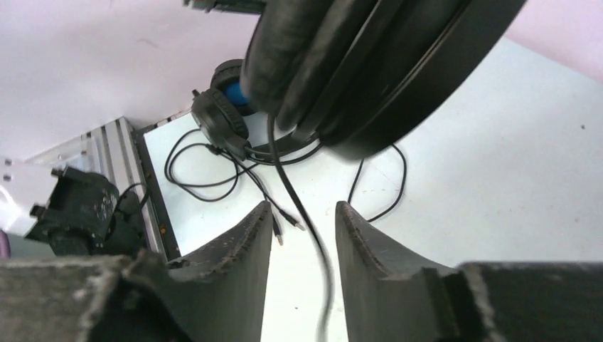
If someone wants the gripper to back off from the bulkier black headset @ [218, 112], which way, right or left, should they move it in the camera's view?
Right
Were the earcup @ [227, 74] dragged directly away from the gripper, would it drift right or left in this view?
Left
